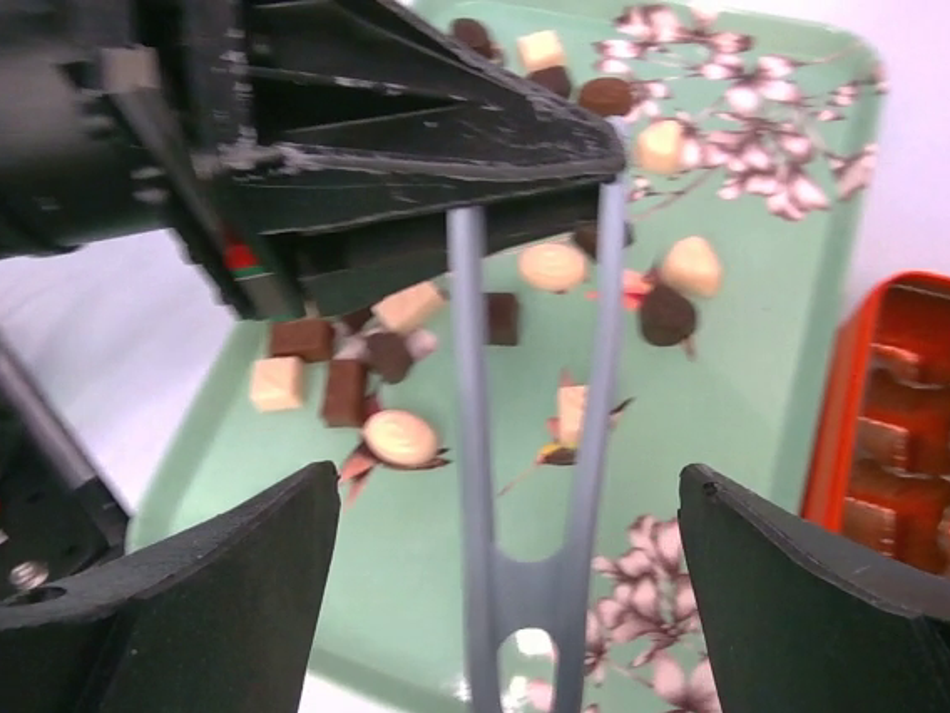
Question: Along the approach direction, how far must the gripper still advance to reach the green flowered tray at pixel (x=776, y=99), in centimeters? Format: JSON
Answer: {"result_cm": 31.9}

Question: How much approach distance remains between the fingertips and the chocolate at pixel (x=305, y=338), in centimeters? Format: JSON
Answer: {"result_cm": 17.1}

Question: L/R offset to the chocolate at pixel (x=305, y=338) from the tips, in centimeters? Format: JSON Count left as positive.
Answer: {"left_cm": 11.0}

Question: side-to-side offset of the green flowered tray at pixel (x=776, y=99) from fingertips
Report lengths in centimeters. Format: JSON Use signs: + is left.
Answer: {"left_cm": -16.6}

